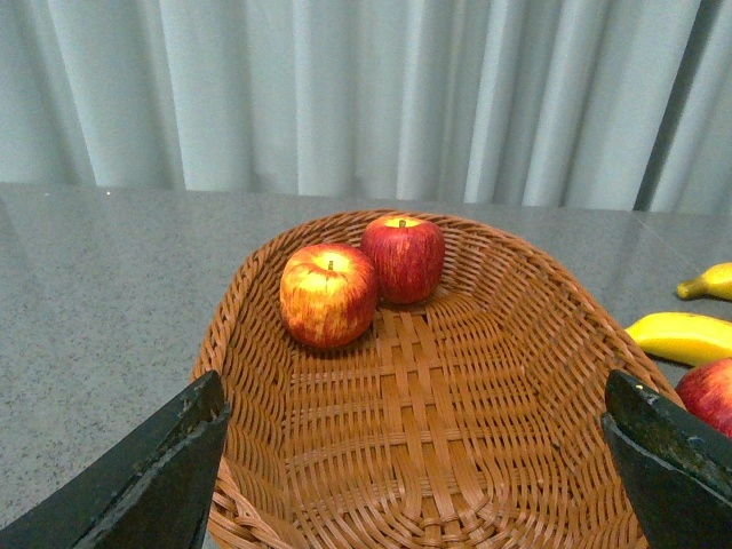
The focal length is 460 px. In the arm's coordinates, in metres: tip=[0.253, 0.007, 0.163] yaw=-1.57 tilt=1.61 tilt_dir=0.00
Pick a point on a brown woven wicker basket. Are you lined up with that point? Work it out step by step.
Brown woven wicker basket: at (515, 378)
Where the gripper would land if lowered straight down: below the image
Error right in the image ≈ 0.097 m
Error up in the image ≈ 0.161 m
Image right, in the arm's axes = (cos(yaw), sin(yaw)) = (cos(-1.57), sin(-1.57)) = (0.001, -1.000)
Image up, in the arm's axes = (-sin(yaw), cos(yaw)) = (1.000, 0.001)
Move = error right · image right + error up · image up = 0.097 · (0.001, -1.000) + 0.161 · (1.000, 0.001) = (0.161, -0.097) m
Goal = tip + move = (0.253, 0.007) + (0.161, -0.097) = (0.414, -0.090) m
Distance to move = √(0.161² + (-0.097)²) = 0.188 m
Lined up (within 0.02 m)? 0.188 ≥ 0.02, so no
